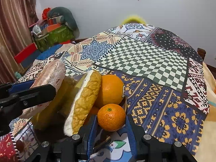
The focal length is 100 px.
### How wide does the small mandarin at pixel (x=111, y=118) measure? Measure in centimetres. Digits only.
3.2

